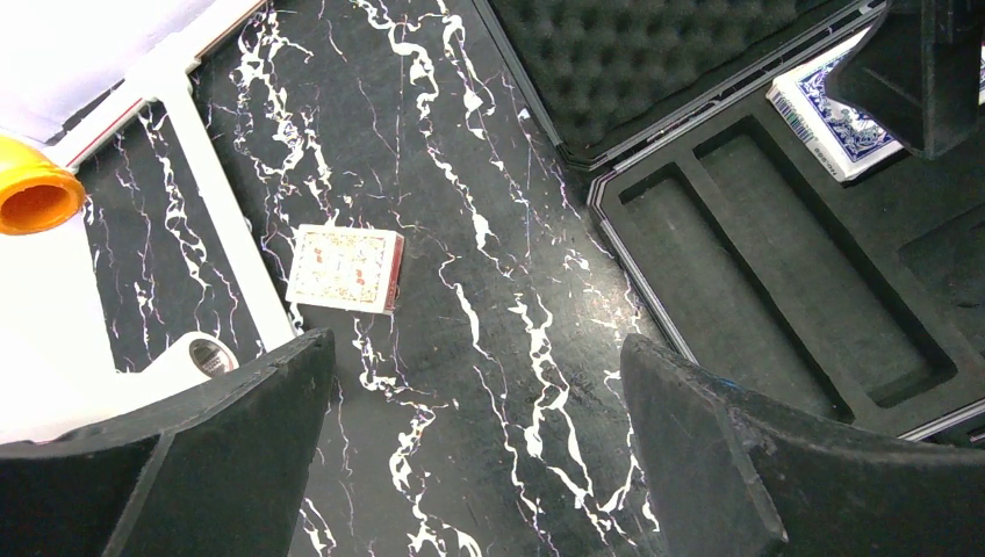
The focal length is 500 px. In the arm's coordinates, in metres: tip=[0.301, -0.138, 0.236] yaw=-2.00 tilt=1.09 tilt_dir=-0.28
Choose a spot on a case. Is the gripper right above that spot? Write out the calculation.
Case: pixel (809, 277)
Going straight down, the gripper lands at: (568, 365)
Offset right in the image ≈ 0.147 m
Offset up in the image ≈ 0.047 m
Image right, in the arm's axes = (cos(yaw), sin(yaw)) = (cos(-2.00), sin(-2.00)) = (-0.416, -0.909)
Image up, in the arm's axes = (-sin(yaw), cos(yaw)) = (0.909, -0.416)
Move = offset right · image right + offset up · image up = 0.147 · (-0.416, -0.909) + 0.047 · (0.909, -0.416) = (-0.018, -0.153) m
Goal = tip + move = (0.301, -0.138) + (-0.018, -0.153) = (0.283, -0.291) m
Length of the move = √((-0.018)² + (-0.153)²) = 0.154 m
Lined up (within 0.02 m)? 0.154 ≥ 0.02, so no
